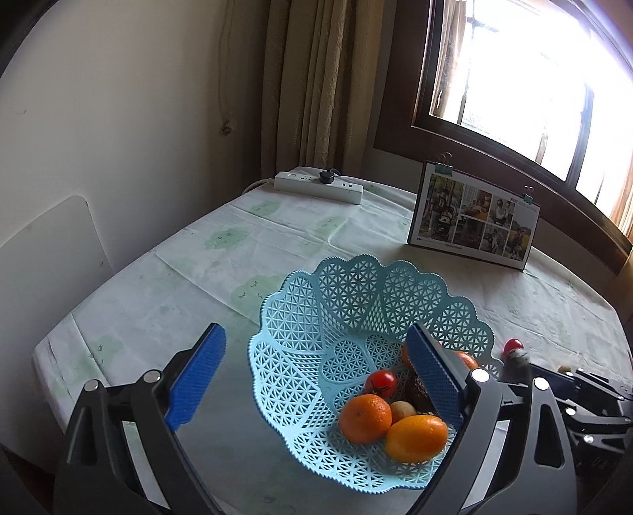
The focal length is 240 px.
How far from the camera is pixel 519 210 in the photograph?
339 mm

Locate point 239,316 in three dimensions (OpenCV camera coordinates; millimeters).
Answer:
(-77, 59, 237)

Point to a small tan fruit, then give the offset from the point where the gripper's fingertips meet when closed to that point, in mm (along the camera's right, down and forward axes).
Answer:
[402, 410], offset (67, 79, 19)

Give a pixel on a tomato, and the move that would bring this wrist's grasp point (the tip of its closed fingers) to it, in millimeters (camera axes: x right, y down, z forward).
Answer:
(381, 383), offset (53, 62, 37)

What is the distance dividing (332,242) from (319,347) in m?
0.183

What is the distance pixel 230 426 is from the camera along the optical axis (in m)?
0.148

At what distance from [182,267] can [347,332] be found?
8.51 inches

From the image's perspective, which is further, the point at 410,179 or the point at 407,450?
the point at 410,179

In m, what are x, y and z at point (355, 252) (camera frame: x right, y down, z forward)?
(0.060, -0.009, 0.349)

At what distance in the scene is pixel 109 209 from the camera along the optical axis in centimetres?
41.8

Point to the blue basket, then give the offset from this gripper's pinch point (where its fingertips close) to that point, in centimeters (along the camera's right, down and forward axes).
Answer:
[348, 293], offset (3.5, 0.1, 11.5)

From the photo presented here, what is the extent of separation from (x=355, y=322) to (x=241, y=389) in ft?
0.423

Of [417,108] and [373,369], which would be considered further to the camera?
[417,108]

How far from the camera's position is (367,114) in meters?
0.669

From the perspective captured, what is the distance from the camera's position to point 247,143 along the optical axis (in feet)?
2.473

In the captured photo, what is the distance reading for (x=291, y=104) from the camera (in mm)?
666

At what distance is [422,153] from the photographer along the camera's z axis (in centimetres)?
71.9

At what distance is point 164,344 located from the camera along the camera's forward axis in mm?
193

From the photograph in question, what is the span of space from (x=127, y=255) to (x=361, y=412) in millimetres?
655

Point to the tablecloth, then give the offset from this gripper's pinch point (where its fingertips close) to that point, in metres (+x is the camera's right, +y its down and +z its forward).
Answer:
(198, 277), offset (-0.140, -0.012, 0.141)

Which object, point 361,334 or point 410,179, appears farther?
point 410,179
